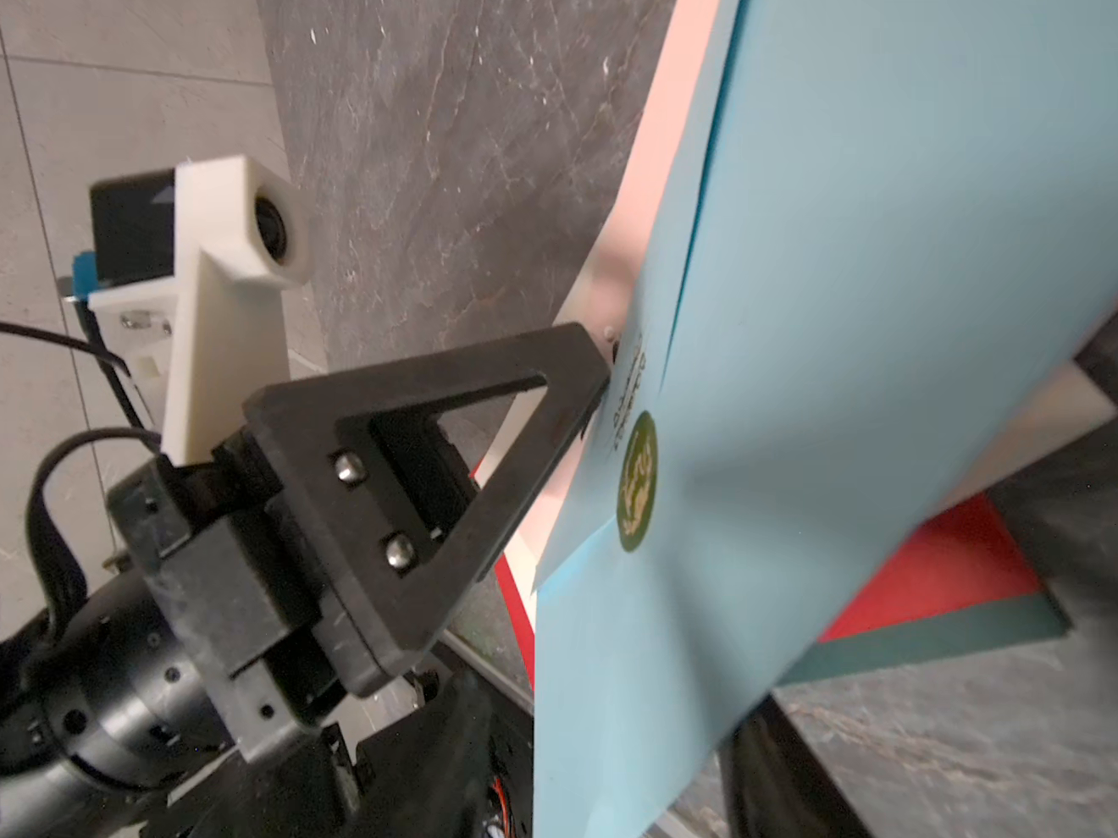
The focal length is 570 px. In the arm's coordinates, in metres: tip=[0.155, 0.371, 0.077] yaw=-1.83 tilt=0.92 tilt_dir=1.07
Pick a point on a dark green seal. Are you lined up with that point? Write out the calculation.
Dark green seal: at (637, 487)
Spot straight below the gripper: (833, 557)
Gap right in the picture: about -0.032 m
Gap up in the picture: about 0.013 m
Picture right, in the arm's axes = (cos(yaw), sin(yaw)) = (cos(-1.83), sin(-1.83)) = (-0.256, -0.967)
Picture up, in the arm's axes = (-sin(yaw), cos(yaw)) = (0.967, -0.256)
Move = gap right * picture right + gap up * picture up = -0.032 * (-0.256, -0.967) + 0.013 * (0.967, -0.256) = (0.021, 0.028) m
New position = tip + move = (0.155, 0.371) + (0.021, 0.028) = (0.176, 0.399) m
Distance to move = sqrt(0.021^2 + 0.028^2) = 0.035 m
Lined up (within 0.02 m)? 0.035 >= 0.02, so no
